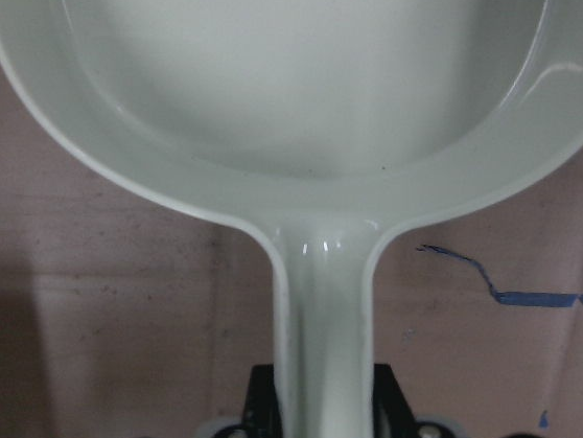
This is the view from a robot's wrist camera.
Could you estimate how far the spot at pixel <230, 270> is from the camera (millimeters)?
About 328 millimeters.
What's the camera's distance to the spot at pixel <513, 176> (millimeters)?
About 149 millimeters.
How far does the spot at pixel <258, 425> lie from the point of view of this shot (millimeters)?
About 120 millimeters.
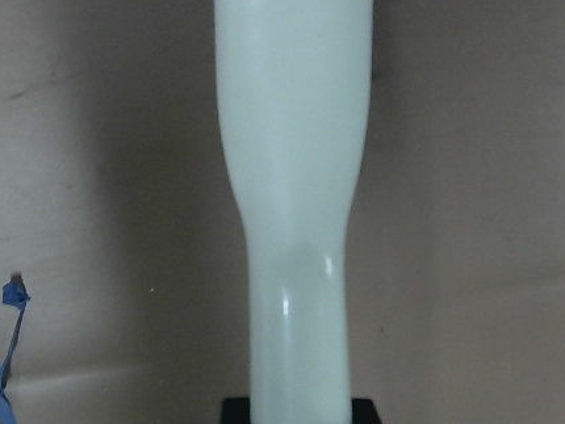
Could you estimate how far the spot at pixel <250, 403> is from the camera (millimeters)?
About 153 millimeters.
What's the camera's distance to the spot at pixel <256, 206> (millimeters)?
About 149 millimeters.
How far does the spot at pixel <331, 219> lie from the point of view of this shot (millimeters)?
About 150 millimeters.
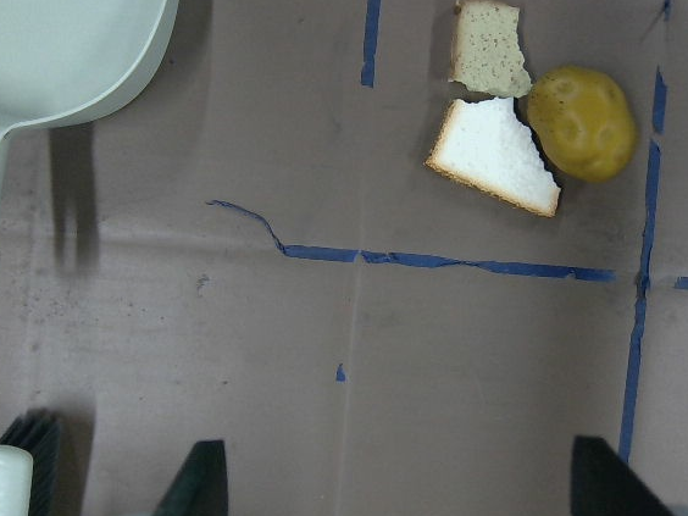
Could you estimate how far the spot at pixel <203, 308> is from the camera (millimeters)?
About 453 millimeters.
What's the camera's distance to the spot at pixel <575, 249> (millimeters)?
About 456 millimeters.
How far does the spot at pixel <667, 387> lie from the point of view of this shot (millimeters)?
About 464 millimeters.
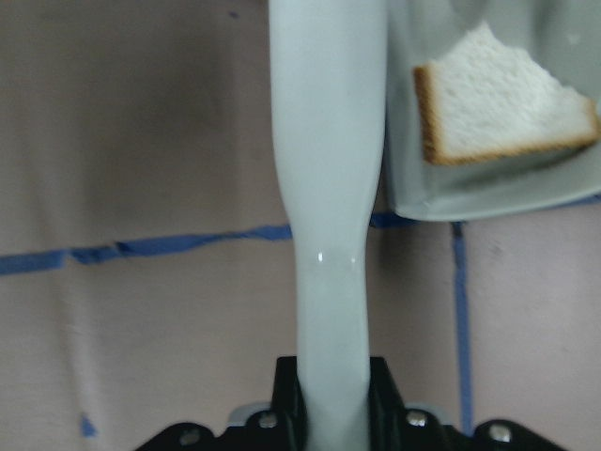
Could you estimate how far the spot at pixel <68, 54> is from the camera (millimeters)?
About 223 millimeters.
What's the camera's distance to the spot at pixel <368, 61> (millimeters)?
About 153 millimeters.
How far does the spot at pixel <12, 273> lie from the point of view of this shot (millimeters)?
About 231 millimeters.
